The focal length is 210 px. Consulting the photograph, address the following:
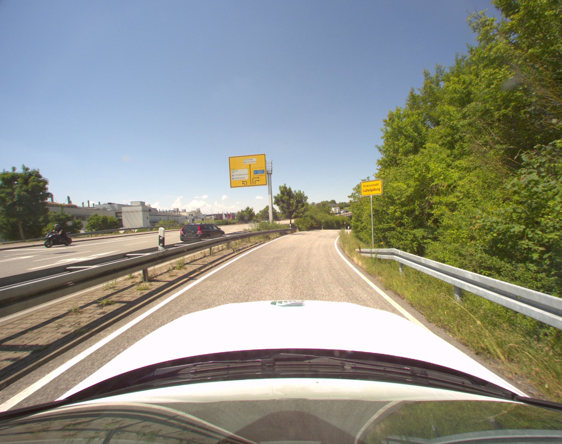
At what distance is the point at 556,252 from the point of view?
305cm

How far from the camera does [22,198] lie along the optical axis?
21.1 m

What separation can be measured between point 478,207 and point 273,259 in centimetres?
638

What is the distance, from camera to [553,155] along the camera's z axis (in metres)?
3.77

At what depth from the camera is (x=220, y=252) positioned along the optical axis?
9870 millimetres

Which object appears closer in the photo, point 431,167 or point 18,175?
point 431,167

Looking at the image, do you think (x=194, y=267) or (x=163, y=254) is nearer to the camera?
(x=163, y=254)

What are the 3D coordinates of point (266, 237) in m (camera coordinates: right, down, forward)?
(-1.54, 1.40, 17.58)

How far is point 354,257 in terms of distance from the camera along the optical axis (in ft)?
27.7

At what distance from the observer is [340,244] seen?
1297cm

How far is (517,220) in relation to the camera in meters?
3.55

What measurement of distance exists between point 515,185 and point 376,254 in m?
4.04

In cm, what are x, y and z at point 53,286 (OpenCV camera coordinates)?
(-309, 86, 280)

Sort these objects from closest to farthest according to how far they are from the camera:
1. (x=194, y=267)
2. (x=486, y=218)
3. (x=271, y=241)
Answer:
(x=486, y=218)
(x=194, y=267)
(x=271, y=241)

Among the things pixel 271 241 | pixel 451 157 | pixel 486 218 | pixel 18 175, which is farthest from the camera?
pixel 18 175

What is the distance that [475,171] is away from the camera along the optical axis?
621cm

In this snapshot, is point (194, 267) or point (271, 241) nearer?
point (194, 267)

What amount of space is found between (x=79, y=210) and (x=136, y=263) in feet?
348

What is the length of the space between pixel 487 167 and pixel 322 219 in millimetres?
47800

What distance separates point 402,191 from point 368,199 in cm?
376

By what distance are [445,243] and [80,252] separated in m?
17.0

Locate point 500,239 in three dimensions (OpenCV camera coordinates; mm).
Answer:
(4329, 370, 4224)

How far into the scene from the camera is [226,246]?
11637 mm
